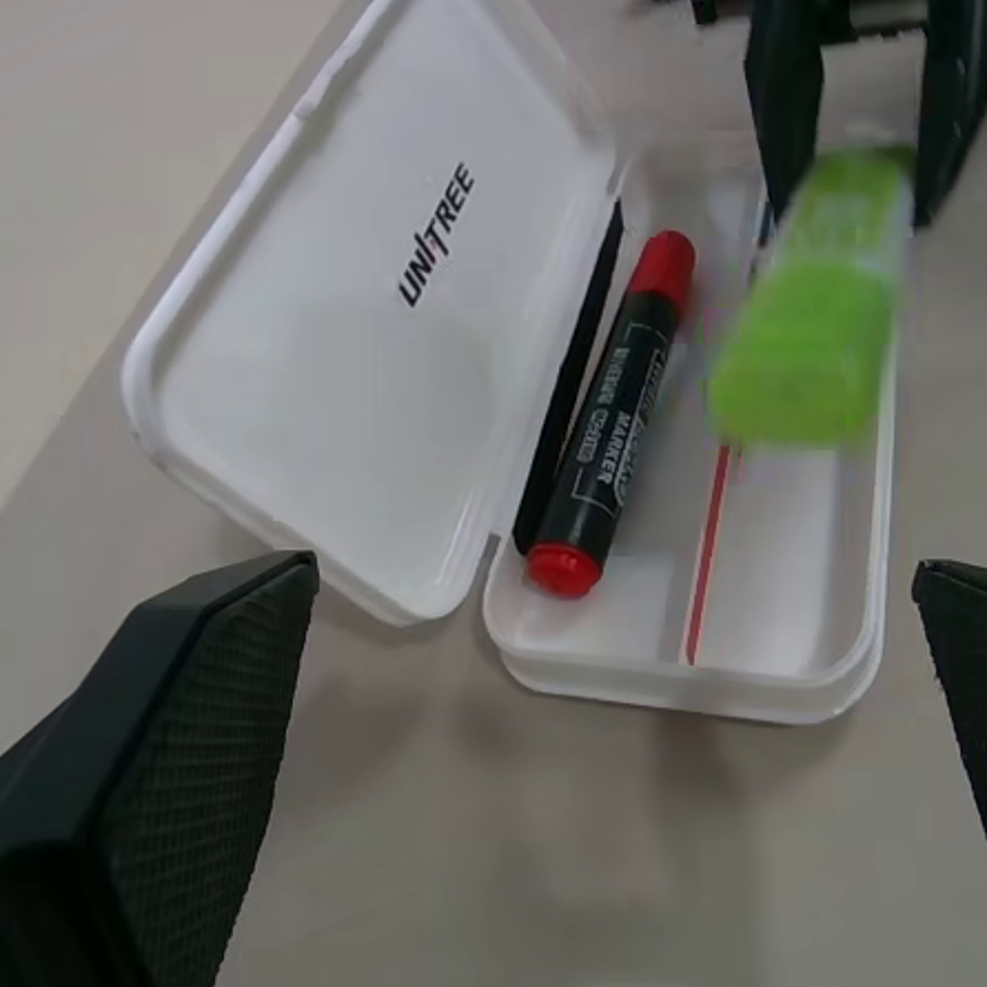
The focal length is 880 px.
1. What's the red marker located at (x=611, y=422)'s width? Tell me briefly.
It measures about 0.018 m.
